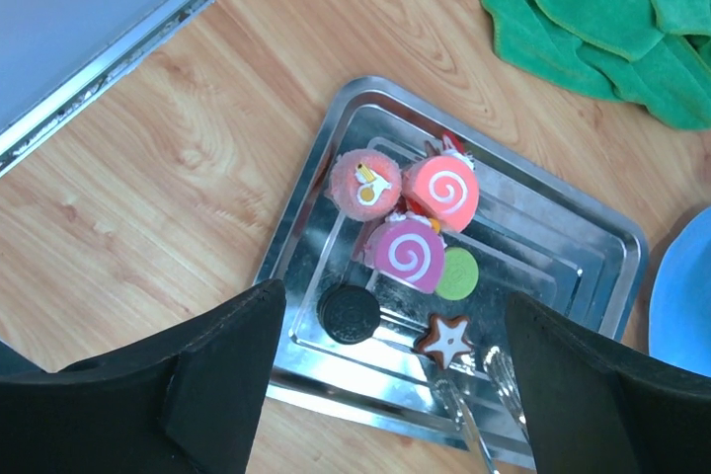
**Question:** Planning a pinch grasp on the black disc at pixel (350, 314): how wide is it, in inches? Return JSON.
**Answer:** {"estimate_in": 1.9}

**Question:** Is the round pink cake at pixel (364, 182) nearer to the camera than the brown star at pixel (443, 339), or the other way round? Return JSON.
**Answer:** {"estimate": "round pink cake"}

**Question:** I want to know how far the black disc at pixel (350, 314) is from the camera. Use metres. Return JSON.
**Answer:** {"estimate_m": 0.330}

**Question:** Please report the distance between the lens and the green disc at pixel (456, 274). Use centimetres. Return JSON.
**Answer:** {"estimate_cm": 36.4}

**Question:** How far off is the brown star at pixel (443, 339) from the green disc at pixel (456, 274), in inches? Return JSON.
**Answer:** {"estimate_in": 2.2}

